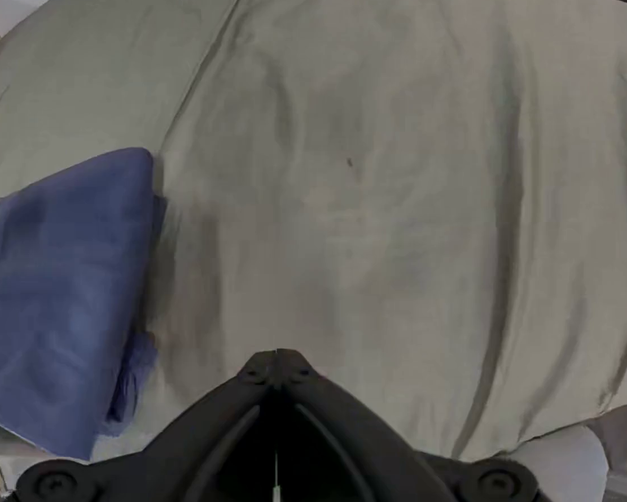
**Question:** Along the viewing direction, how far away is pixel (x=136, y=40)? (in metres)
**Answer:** 0.287 m

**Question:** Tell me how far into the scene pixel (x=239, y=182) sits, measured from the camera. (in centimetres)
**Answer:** 19.5 cm

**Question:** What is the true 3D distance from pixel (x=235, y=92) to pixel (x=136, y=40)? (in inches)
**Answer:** 8.1 in

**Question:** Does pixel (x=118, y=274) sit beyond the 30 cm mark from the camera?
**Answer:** no

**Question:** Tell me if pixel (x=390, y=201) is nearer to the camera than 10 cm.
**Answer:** no

